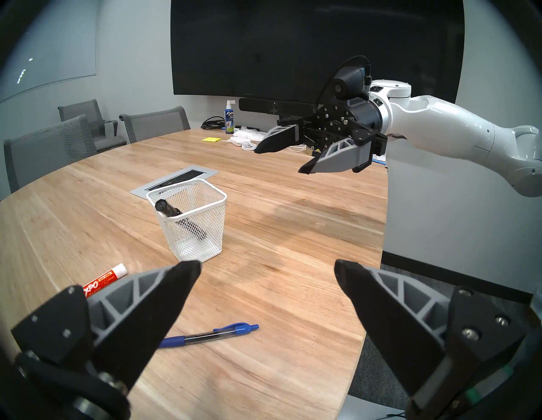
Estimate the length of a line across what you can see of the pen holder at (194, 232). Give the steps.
True size ≈ 13.3 cm
Opposite edges: (180, 182), (214, 256)
Size in the image = √((214 − 180)² + (256 − 182)²) = 81 px
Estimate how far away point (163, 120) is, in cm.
115.3
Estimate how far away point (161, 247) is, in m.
0.36
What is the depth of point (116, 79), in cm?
167.0
